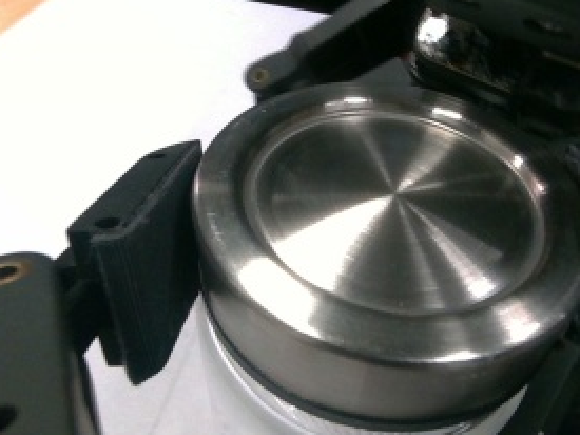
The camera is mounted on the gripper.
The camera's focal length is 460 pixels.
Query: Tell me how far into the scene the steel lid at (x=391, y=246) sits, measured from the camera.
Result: 7.4 cm
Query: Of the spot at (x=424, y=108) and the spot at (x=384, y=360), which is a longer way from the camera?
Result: the spot at (x=424, y=108)
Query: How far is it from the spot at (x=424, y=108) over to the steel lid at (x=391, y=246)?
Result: 3.4 cm
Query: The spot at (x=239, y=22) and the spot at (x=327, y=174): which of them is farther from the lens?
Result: the spot at (x=239, y=22)
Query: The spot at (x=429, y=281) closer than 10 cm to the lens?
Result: yes
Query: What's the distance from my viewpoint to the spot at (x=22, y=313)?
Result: 6.6 cm
